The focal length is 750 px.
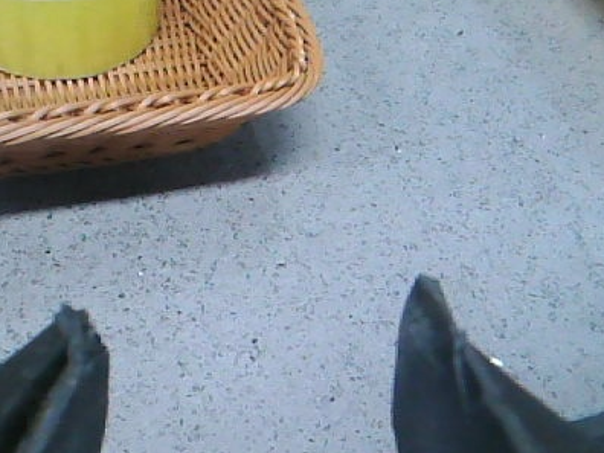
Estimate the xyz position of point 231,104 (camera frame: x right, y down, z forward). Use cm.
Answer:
(-3.0, -5.1, 30.8)

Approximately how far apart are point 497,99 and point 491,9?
8.8cm

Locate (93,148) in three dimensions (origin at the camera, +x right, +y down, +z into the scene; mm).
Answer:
(-91, -34, 323)

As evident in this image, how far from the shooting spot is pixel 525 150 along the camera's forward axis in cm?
41.3

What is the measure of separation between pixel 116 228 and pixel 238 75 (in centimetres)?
10.2

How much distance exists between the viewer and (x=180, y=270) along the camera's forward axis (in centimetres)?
33.2

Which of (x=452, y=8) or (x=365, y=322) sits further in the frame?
(x=452, y=8)

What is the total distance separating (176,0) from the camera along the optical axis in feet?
1.41

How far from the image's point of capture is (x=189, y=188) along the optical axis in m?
0.36

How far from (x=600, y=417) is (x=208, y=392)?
0.536 ft

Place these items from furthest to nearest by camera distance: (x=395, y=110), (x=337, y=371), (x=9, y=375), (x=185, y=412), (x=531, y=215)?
(x=395, y=110), (x=531, y=215), (x=337, y=371), (x=185, y=412), (x=9, y=375)

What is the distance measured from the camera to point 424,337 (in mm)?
109

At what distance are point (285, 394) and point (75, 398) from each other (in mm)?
217

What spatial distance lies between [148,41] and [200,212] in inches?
4.27

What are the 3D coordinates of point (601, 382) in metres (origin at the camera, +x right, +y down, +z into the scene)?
(0.127, 0.066, 0.330)

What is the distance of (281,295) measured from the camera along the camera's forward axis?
0.33 m

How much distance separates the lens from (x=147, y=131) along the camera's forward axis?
30.3cm

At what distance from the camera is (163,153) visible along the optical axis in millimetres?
361

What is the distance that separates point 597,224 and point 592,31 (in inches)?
6.52

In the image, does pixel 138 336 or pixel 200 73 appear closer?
pixel 138 336

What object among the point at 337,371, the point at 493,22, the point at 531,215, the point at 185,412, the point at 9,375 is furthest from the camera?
the point at 493,22

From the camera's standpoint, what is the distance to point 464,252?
36.3 cm

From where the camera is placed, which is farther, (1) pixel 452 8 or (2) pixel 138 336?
(1) pixel 452 8
